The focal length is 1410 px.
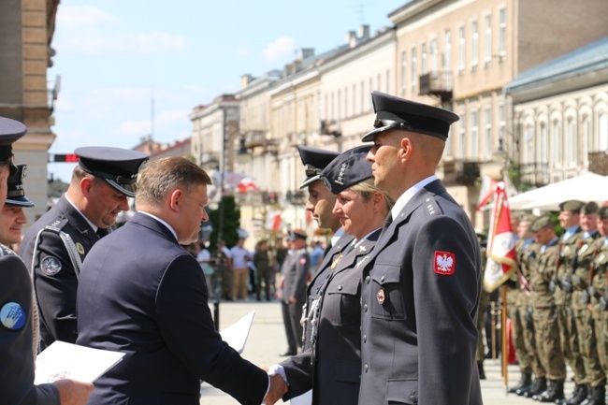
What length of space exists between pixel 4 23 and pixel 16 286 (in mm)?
31869

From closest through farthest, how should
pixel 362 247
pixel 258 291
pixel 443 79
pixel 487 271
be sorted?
pixel 362 247 < pixel 487 271 < pixel 258 291 < pixel 443 79

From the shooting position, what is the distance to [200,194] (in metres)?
6.08

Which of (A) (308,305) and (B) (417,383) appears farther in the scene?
(A) (308,305)

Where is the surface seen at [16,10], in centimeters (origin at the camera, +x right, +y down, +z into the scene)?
(-714, -476, 3506)

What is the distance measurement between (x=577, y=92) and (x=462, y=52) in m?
14.4

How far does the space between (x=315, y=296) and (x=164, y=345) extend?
131 cm

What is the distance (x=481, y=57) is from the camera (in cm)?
5797

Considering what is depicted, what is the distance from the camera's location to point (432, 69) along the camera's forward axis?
64.8 metres

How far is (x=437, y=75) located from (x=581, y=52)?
46.4 feet

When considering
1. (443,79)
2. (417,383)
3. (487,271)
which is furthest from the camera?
(443,79)

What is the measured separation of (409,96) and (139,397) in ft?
210

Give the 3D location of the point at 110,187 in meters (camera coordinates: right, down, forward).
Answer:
(-1.02, -0.08, 7.44)

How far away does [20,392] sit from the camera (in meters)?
4.20

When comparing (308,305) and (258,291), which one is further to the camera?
(258,291)

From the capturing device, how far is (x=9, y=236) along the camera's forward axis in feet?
23.1

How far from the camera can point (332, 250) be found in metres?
7.64

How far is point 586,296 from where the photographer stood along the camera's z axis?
1495cm

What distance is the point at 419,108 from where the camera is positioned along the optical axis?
18.7ft

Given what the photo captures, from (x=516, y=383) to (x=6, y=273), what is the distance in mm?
14124

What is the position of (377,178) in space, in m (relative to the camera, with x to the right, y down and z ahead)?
(0.30, -0.10, 5.86)

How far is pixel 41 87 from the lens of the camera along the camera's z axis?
115 feet

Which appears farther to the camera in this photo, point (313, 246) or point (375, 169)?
point (313, 246)
